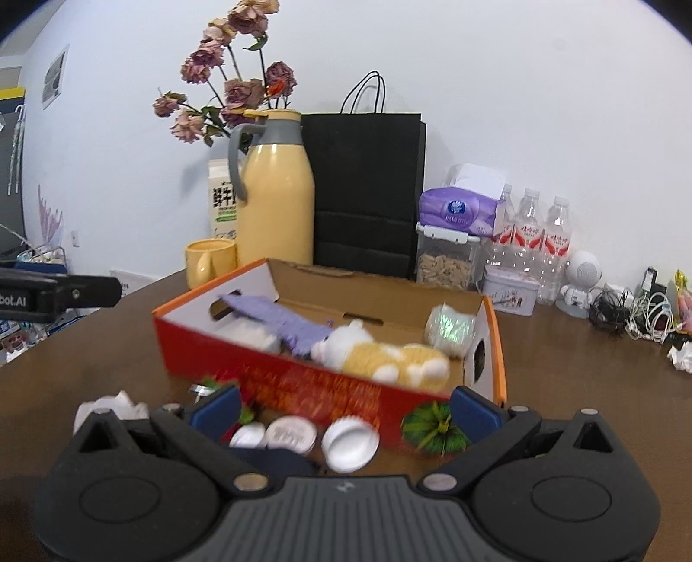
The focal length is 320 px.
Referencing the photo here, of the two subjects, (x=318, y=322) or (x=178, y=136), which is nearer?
(x=318, y=322)

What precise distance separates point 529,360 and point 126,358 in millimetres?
526

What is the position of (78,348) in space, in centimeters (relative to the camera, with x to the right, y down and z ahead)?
(-37.6, 5.1, 33.2)

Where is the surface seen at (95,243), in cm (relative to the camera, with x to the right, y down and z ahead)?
(-113.2, -30.6, 109.6)

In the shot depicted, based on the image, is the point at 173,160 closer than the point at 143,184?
Yes

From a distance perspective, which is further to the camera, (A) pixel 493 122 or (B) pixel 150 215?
(B) pixel 150 215

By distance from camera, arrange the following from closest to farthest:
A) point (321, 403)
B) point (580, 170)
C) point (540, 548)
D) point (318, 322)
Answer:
point (540, 548)
point (321, 403)
point (318, 322)
point (580, 170)

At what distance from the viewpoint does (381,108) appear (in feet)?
1.921

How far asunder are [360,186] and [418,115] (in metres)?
0.173

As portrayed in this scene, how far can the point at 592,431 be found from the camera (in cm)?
6.9

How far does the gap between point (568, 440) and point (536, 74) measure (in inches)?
28.63

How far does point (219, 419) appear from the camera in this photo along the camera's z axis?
0.107 metres

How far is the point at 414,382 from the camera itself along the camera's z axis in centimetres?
26.8

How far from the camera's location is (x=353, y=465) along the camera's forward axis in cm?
22.4

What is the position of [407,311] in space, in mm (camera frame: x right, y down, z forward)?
(82, 0, 437)

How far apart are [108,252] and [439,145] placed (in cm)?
130.7

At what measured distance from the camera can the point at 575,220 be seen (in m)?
0.533

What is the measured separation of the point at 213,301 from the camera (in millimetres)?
370

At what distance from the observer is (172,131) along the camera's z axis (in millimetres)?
498

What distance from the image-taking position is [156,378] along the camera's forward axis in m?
0.302

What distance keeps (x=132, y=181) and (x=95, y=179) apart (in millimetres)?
321

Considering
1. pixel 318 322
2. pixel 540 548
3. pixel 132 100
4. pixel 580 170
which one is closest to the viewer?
pixel 540 548

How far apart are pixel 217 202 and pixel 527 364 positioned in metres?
0.624
